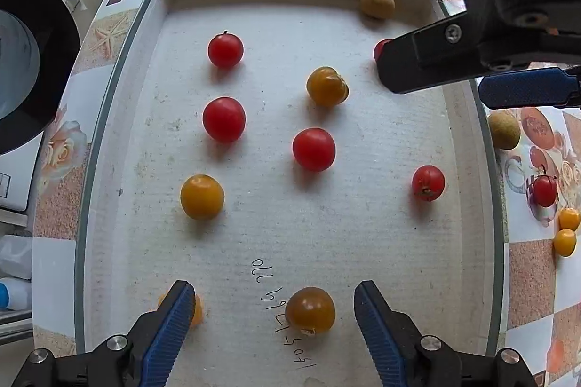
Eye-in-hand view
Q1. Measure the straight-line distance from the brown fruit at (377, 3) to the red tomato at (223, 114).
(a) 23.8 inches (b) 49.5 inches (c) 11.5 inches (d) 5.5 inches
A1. d

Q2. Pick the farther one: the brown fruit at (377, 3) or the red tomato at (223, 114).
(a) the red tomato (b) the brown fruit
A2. b

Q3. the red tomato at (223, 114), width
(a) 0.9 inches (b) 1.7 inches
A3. a

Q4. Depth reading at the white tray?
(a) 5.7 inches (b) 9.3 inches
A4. a

